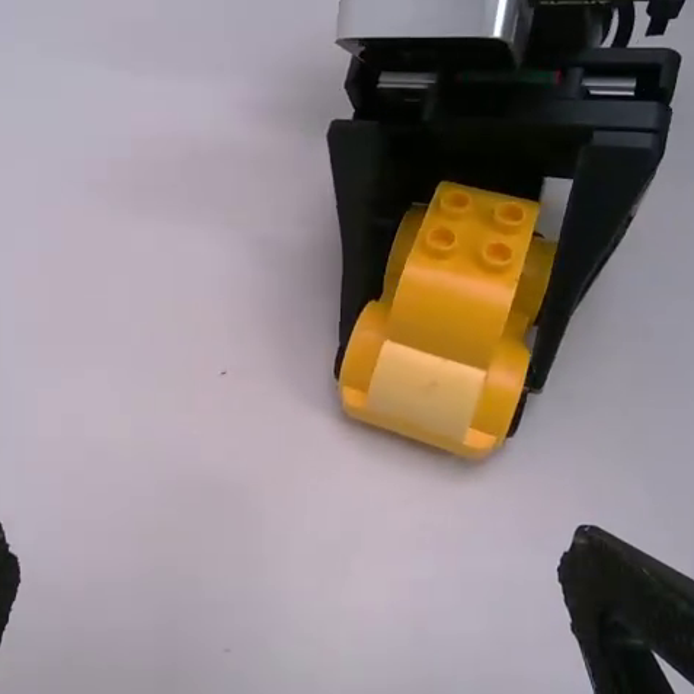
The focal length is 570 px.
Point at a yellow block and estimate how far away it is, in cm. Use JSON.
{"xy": [437, 358], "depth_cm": 17.4}
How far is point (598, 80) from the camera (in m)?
0.165
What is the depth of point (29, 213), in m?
0.276
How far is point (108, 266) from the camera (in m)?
0.253
